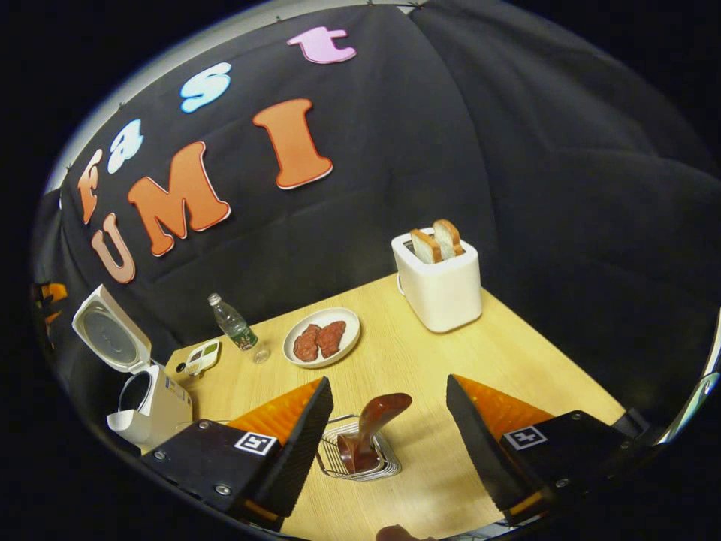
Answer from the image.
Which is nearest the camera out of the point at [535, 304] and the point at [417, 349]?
Should be the point at [417, 349].
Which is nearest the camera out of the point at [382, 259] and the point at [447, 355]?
Should be the point at [447, 355].
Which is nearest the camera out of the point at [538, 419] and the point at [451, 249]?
Should be the point at [538, 419].
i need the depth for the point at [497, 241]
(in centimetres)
It's about 75.8 cm away.
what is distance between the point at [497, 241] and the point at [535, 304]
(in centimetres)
~29.1 cm
